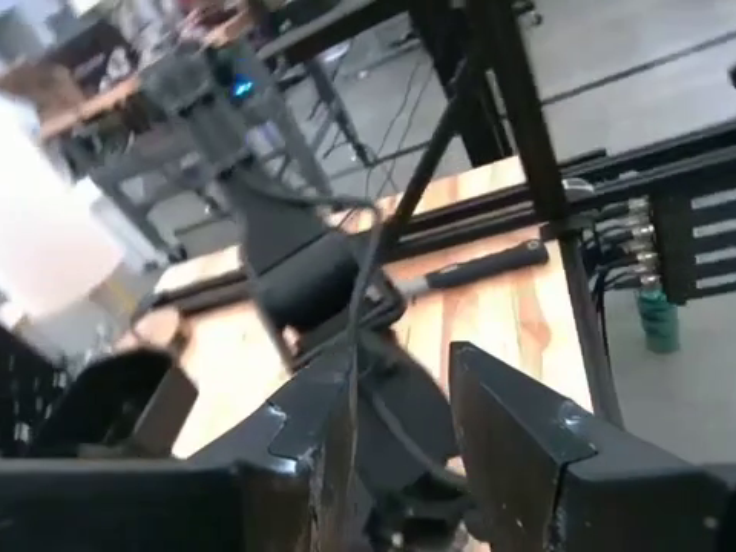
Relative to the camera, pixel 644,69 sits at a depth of 237.9 cm.
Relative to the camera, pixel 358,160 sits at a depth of 287.4 cm.
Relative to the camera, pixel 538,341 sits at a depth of 50.3 cm.
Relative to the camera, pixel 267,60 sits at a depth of 113.5 cm.
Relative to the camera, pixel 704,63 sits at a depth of 218.4 cm.
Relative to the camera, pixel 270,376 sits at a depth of 66.0 cm.
